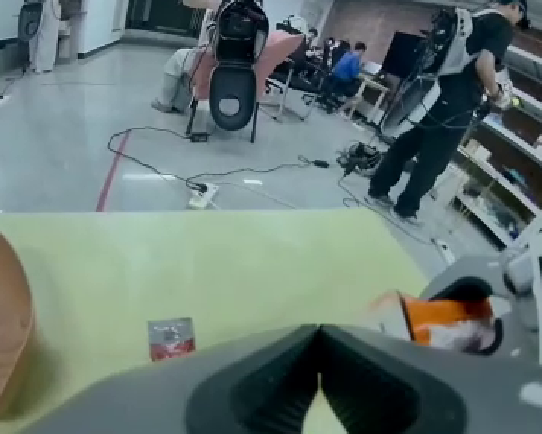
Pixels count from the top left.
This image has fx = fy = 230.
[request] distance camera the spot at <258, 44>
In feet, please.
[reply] Depth: 4.0 feet.
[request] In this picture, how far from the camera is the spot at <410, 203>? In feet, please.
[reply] Roughly 4.6 feet.
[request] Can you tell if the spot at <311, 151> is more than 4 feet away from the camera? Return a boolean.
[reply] true
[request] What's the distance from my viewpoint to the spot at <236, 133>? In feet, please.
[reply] It's roughly 6.0 feet from the lens.
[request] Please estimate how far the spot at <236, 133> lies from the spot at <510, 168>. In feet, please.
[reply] About 9.7 feet, straight-line.
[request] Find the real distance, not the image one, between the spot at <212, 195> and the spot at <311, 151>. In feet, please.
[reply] Roughly 3.8 feet.
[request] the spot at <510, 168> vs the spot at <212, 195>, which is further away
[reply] I think the spot at <510, 168>.
